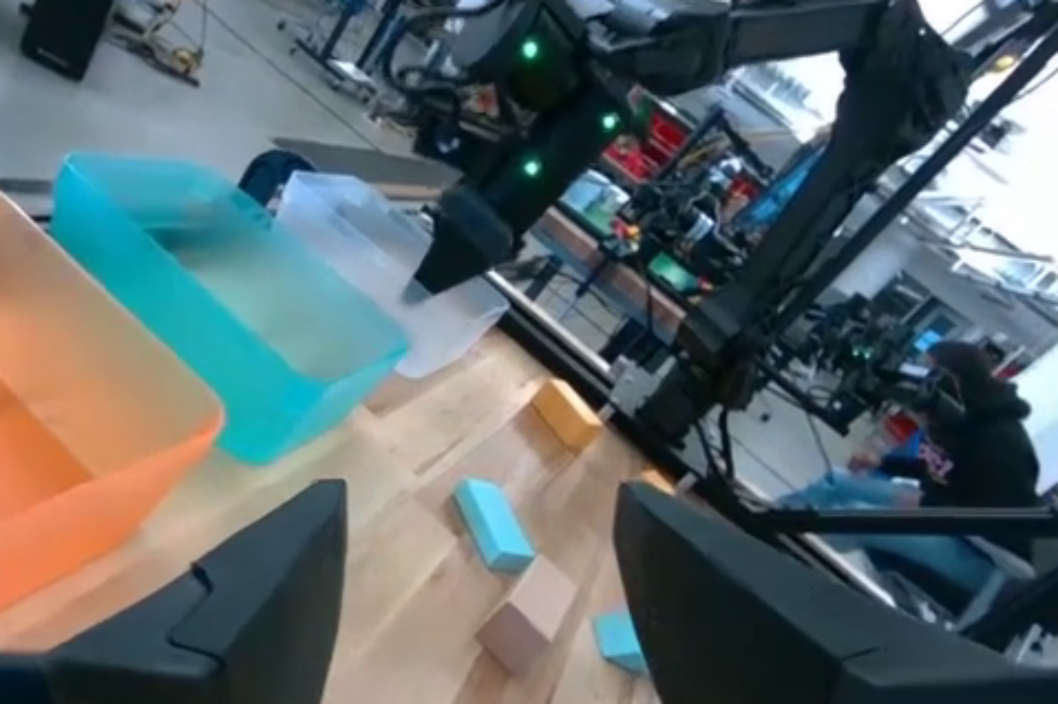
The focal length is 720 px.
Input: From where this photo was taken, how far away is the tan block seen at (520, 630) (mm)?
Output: 352 millimetres
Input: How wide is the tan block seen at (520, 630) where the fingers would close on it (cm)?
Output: 3.1 centimetres
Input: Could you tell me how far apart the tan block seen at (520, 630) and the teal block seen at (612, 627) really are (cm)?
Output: 10.6 centimetres
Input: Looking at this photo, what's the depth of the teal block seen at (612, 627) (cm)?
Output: 43.1 centimetres
